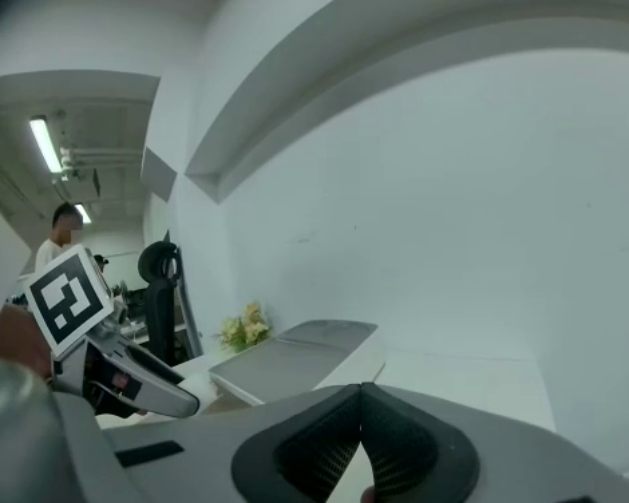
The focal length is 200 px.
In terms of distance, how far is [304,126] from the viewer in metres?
0.544

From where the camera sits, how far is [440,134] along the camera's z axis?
301mm

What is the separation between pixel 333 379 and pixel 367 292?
238 millimetres

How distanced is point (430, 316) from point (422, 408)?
1.064ft

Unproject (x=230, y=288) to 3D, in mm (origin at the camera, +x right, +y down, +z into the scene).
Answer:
(-406, 166, 960)

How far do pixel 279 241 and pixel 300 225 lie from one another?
0.111m

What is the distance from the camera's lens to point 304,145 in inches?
21.51

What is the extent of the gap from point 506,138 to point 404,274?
0.307m

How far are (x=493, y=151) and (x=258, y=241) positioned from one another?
69.8 centimetres

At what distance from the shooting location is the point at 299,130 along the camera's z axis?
1.837 ft

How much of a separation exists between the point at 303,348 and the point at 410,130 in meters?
0.447

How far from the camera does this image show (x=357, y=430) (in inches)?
3.10

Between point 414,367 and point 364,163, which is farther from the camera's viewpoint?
point 364,163

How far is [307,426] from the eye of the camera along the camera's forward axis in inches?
2.33

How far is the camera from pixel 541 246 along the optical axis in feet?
0.627

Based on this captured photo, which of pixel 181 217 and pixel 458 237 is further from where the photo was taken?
pixel 181 217

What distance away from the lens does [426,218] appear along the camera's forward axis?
1.081 ft

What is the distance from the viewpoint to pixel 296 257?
59.1 cm

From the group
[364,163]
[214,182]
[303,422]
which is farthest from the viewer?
[214,182]

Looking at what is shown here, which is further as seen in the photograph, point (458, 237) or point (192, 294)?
point (192, 294)

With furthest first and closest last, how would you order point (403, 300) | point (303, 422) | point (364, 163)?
point (364, 163) > point (403, 300) > point (303, 422)

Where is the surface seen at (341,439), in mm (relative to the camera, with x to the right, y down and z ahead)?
(8, 87, 70)

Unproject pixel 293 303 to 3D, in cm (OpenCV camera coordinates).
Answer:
(-6.7, 15.7, 61.7)
